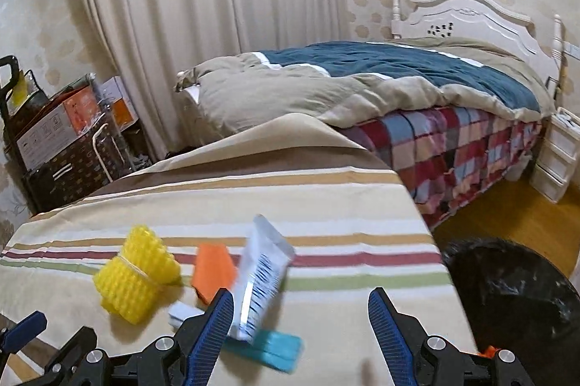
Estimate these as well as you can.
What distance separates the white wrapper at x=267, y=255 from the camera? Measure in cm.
About 16.7 cm from the camera.
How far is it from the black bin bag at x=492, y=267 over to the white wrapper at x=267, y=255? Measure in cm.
Best guess: 29.5 cm.
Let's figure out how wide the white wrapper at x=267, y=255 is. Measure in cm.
Maybe 2.7 cm.
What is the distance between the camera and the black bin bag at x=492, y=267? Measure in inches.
The depth is 10.7 in.
